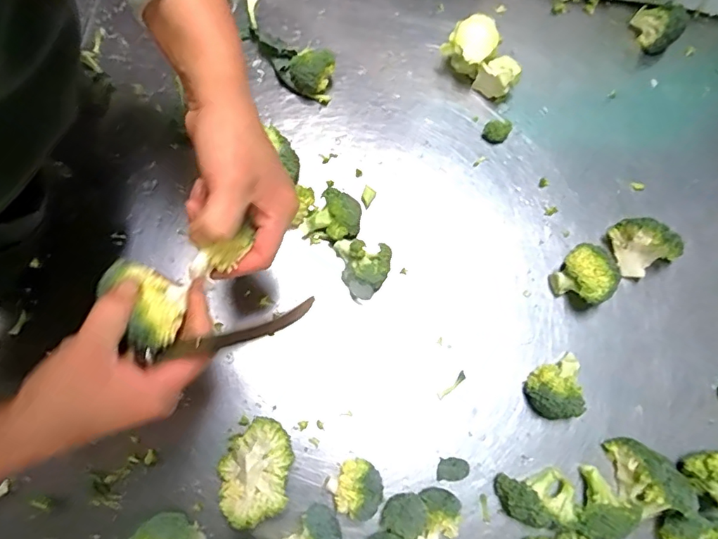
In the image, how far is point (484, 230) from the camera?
20.86 inches

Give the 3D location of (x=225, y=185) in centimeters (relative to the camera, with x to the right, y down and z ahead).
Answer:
(-8.1, -5.1, 30.8)

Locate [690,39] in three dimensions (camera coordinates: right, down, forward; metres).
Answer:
(0.389, -0.270, 0.594)

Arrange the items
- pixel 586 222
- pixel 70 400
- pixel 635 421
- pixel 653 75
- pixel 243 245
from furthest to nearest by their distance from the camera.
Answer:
pixel 653 75, pixel 586 222, pixel 635 421, pixel 243 245, pixel 70 400

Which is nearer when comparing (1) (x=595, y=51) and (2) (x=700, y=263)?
(2) (x=700, y=263)

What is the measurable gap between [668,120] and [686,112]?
0.082 feet

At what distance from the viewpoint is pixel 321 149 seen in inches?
21.53

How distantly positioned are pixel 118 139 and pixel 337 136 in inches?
9.22

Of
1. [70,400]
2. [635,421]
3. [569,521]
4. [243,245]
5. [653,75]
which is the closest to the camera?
[70,400]

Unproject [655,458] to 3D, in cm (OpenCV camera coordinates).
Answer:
(25.6, 16.3, 43.8)

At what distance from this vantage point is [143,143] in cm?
53.9

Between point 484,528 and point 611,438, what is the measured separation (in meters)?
0.145

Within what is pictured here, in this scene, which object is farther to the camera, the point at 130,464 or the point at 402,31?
the point at 402,31

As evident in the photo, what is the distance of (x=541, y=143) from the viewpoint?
0.560 metres

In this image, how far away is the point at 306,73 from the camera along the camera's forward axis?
532mm

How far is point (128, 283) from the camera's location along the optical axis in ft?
1.027

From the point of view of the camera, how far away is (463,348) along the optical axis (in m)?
0.494

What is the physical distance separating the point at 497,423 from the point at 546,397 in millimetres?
53

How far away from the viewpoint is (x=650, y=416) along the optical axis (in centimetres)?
48.0

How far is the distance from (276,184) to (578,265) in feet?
0.991

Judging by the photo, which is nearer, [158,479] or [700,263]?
[158,479]

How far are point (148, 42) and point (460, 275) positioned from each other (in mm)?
457

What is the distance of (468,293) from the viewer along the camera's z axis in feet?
1.671
